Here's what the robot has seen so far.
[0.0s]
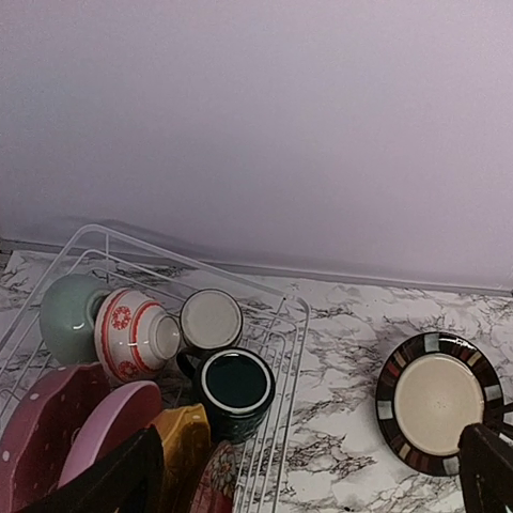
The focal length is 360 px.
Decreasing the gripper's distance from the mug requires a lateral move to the left.
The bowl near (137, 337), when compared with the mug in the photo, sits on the left.
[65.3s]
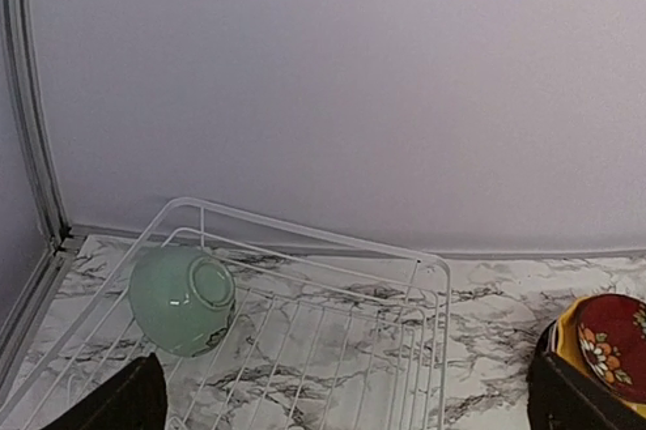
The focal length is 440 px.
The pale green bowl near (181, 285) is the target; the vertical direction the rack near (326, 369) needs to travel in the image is up.
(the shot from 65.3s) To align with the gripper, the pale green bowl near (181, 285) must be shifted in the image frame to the right.
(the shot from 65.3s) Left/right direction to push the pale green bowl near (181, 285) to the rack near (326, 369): right.
